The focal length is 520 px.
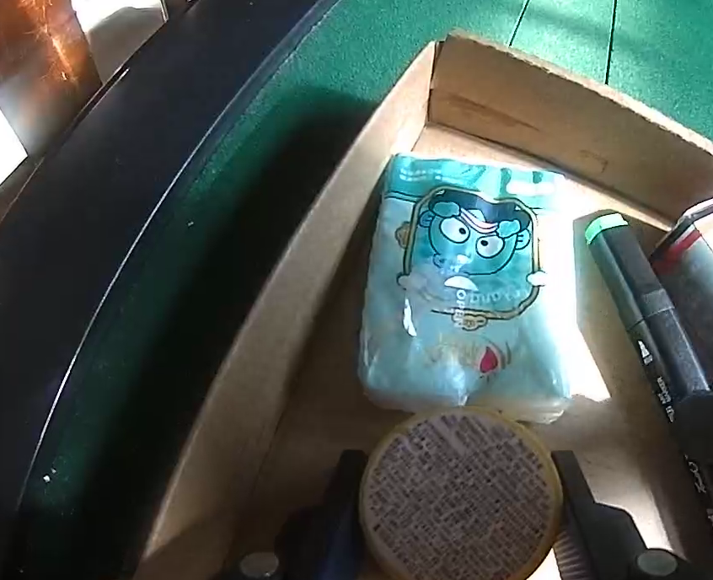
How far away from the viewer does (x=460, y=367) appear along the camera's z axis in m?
0.12

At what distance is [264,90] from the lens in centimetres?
19.5

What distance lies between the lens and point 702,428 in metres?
0.11

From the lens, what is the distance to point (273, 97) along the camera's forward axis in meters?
0.19

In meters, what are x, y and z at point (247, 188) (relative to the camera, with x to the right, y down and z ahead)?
(-0.038, -0.035, 0.173)

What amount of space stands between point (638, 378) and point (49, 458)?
17.9cm

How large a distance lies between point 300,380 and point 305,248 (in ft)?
0.12

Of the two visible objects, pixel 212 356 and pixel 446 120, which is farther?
pixel 446 120

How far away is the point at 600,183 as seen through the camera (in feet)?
0.57

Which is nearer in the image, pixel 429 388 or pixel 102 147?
pixel 429 388

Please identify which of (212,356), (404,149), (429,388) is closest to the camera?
(429,388)

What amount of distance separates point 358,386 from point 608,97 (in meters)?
0.12

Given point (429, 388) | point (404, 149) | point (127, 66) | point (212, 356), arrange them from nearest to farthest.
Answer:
1. point (429, 388)
2. point (212, 356)
3. point (404, 149)
4. point (127, 66)

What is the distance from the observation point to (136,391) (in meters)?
0.14

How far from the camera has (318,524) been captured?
0.09 meters

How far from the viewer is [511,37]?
0.720 ft

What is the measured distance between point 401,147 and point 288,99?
0.183 feet

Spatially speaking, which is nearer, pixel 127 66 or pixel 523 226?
pixel 523 226

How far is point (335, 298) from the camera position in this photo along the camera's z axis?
0.490ft

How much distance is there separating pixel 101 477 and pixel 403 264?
10.5 centimetres

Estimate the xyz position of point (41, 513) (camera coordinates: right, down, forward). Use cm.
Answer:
(-9.6, 6.1, 12.2)

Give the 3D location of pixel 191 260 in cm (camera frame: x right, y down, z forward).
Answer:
(-5.3, -1.0, 16.0)

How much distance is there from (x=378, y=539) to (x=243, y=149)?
0.14m
